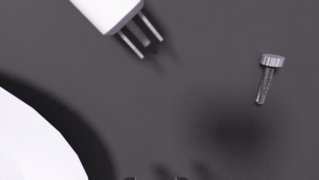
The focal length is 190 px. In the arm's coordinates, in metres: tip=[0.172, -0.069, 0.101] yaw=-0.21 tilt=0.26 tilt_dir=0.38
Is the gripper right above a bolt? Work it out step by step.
Bolt: at (269, 71)
Spot straight below the gripper: (146, 141)
Offset right in the picture ≈ 0.086 m
Offset up in the picture ≈ 0.053 m
Picture right, in the arm's axes = (cos(yaw), sin(yaw)) = (cos(-0.21), sin(-0.21)) = (0.978, -0.208)
Picture up, in the arm's axes = (-sin(yaw), cos(yaw)) = (0.208, 0.978)
Move = offset right × picture right + offset up × picture up = 0.086 × (0.978, -0.208) + 0.053 × (0.208, 0.978) = (0.095, 0.034) m
New position = tip + move = (0.172, -0.069) + (0.095, 0.034) = (0.267, -0.035) m
Distance to move = √(0.095² + 0.034²) = 0.101 m
Lined up (within 0.02 m)? 0.101 ≥ 0.02, so no
